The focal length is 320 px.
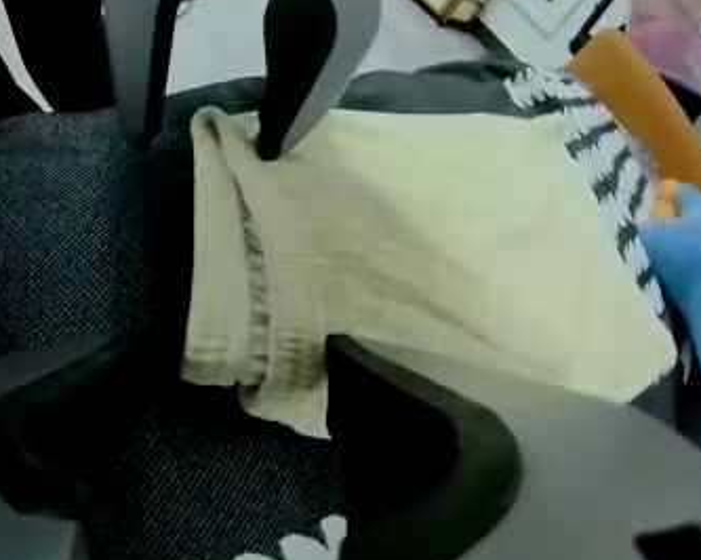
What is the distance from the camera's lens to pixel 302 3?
3.89 inches

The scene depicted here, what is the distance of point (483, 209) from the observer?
0.221m

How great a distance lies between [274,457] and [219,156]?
0.433ft

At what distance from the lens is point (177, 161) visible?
132mm

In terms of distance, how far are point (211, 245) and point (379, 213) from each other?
0.080 m

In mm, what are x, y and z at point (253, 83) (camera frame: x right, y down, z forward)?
(-60, -136, 186)

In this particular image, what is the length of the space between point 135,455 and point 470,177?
246mm

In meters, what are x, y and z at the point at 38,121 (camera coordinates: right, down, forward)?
(-0.159, -0.076, 0.097)

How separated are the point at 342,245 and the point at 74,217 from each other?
11.5 cm

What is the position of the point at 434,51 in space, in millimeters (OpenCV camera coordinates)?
(416, -895, 1154)

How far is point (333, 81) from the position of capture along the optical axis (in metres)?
0.117

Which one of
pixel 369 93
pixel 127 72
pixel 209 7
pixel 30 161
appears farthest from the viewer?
pixel 209 7

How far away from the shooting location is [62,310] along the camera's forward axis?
85mm

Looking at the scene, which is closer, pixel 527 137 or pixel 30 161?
pixel 30 161

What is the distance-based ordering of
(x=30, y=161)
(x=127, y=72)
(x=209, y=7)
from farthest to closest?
(x=209, y=7) → (x=30, y=161) → (x=127, y=72)

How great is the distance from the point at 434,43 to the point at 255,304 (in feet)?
5.004

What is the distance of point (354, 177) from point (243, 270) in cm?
8.0

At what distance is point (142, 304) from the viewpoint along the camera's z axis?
0.104m

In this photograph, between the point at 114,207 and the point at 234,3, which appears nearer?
the point at 114,207

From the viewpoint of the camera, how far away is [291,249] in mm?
125

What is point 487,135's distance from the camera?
26.4cm

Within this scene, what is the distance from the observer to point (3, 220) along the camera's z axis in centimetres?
7.6

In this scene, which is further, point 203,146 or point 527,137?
point 527,137
